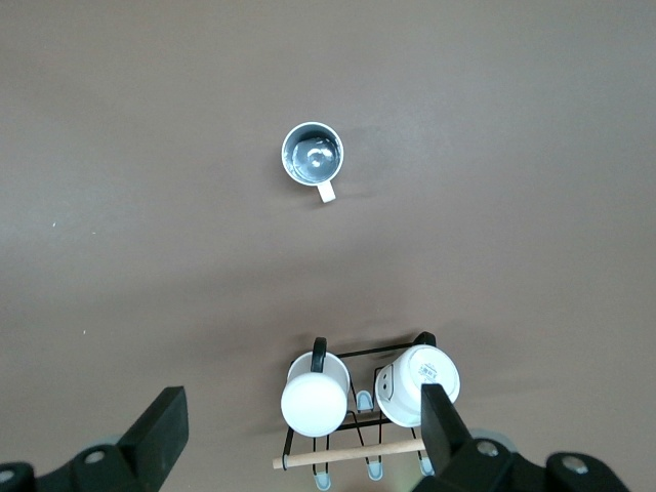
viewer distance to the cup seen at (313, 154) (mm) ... 603
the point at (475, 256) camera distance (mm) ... 630
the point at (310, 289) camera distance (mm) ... 646
